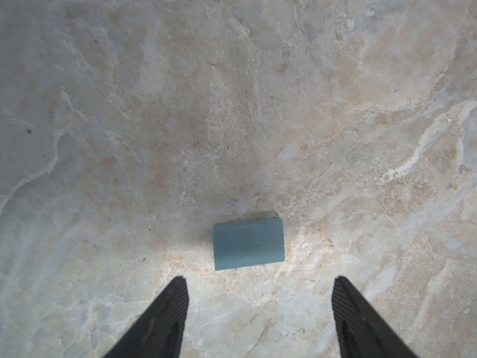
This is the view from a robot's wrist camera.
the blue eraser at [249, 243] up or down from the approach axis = Down.
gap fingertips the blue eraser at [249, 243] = 0.05 meters.
